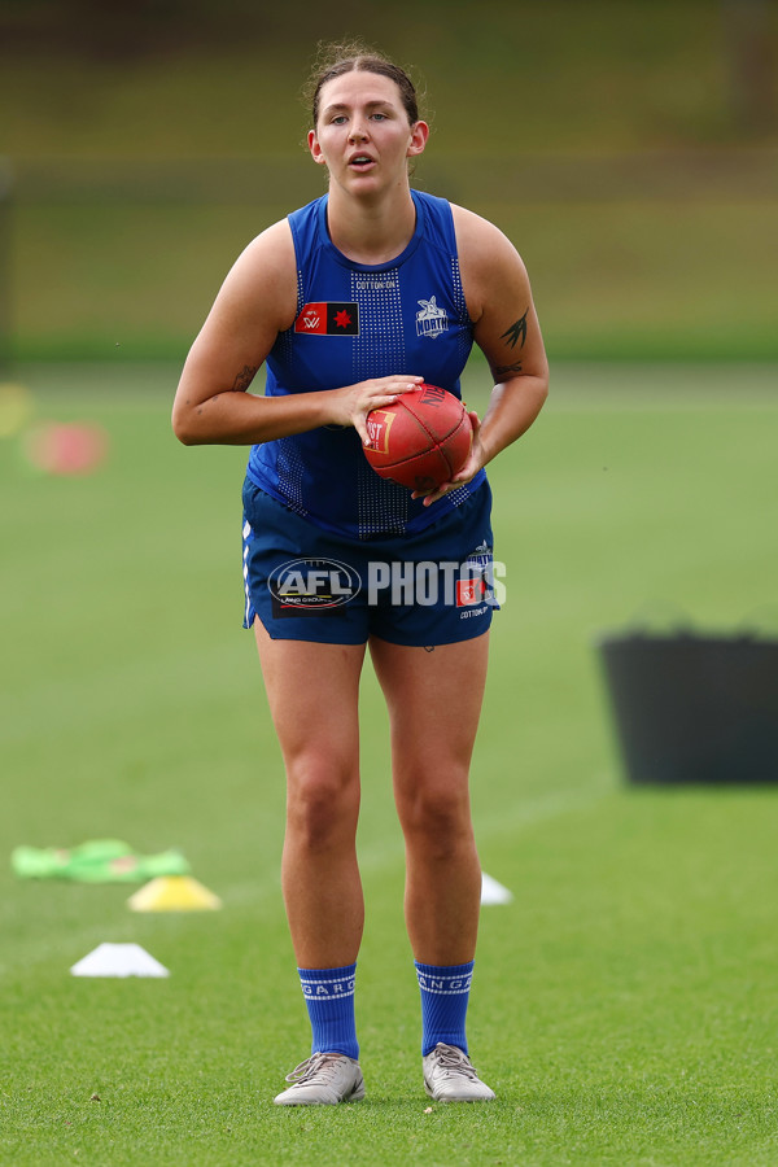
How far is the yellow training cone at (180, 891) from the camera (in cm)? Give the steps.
Edge pixels: (127, 900), (221, 899)
Physical size ~ 30.0 cm
Apparent size = sqrt((221 - 127)**2 + (900 - 899)**2) = 94 px
Focal length ~ 3440 px
Distance = focal length * physical size / apparent size = 3440 * 30.0 / 94 = 1097.9 cm
